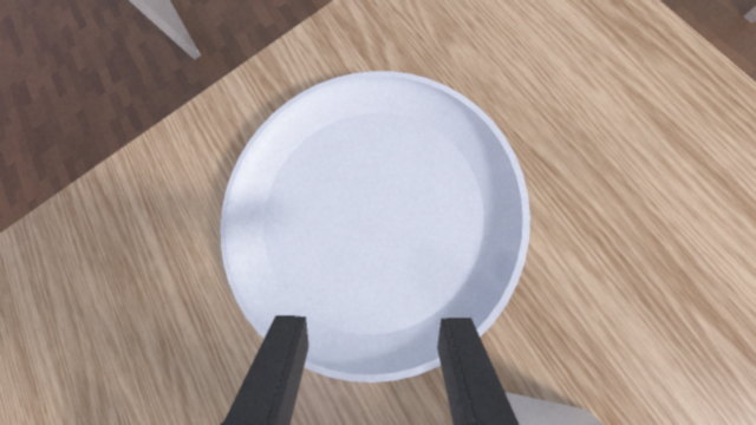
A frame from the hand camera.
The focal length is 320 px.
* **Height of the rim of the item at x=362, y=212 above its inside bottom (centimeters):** 1.5
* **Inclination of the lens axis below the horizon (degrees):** 75
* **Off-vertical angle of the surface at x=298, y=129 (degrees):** 66
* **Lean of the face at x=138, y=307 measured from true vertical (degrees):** 90
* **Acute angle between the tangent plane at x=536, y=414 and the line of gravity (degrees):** 0
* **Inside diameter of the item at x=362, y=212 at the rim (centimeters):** 20.0
